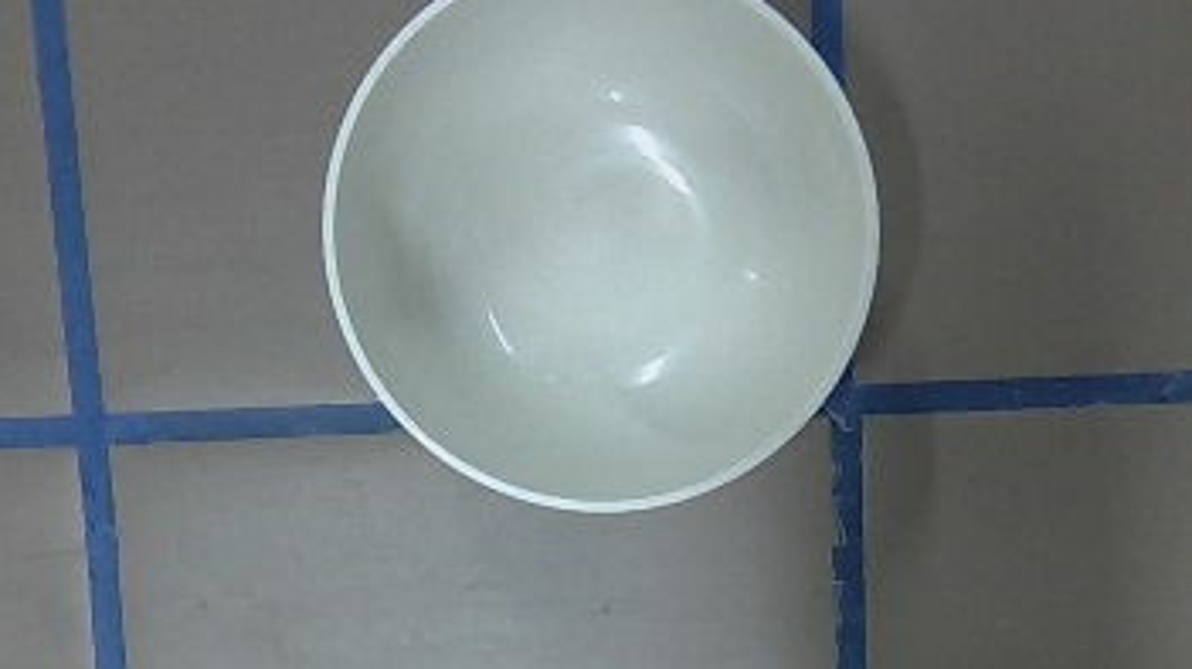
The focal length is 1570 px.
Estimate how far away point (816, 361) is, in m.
0.458
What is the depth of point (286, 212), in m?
0.496
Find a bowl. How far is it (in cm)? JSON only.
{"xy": [602, 191], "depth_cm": 49.6}
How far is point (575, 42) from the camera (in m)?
0.459
